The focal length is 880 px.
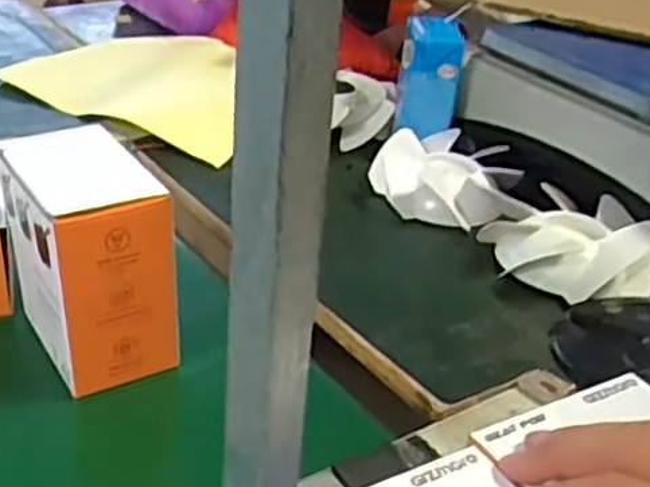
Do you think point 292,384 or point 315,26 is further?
point 292,384

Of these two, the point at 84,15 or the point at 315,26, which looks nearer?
the point at 315,26

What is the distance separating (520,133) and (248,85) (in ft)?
1.549

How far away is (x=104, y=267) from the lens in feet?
1.429

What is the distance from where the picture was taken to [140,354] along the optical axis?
1.551 feet

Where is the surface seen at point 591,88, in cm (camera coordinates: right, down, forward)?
(18.7, -10.9, 64.8)

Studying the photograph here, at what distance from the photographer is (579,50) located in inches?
26.20

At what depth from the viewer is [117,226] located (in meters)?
0.430

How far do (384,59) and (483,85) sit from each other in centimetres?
19.8

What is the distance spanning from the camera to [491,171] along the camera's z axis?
67.8 cm

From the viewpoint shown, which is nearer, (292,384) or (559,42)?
(292,384)

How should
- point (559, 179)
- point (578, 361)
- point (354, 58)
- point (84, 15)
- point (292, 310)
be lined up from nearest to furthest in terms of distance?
point (292, 310) < point (578, 361) < point (559, 179) < point (354, 58) < point (84, 15)

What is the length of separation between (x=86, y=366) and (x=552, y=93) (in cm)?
41.0

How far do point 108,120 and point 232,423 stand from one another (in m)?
0.462

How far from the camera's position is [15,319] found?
1.706ft

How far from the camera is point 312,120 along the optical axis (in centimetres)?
27.5

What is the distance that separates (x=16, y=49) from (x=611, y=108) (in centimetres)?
59.2

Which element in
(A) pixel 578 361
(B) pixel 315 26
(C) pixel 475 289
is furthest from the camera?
(C) pixel 475 289

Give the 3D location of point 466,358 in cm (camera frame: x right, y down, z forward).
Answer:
(8.0, 6.6, 50.9)

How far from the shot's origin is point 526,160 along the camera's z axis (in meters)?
0.692

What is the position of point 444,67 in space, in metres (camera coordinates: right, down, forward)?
(0.092, -0.135, 0.700)

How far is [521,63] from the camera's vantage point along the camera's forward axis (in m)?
0.697

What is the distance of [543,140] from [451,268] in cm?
14.7
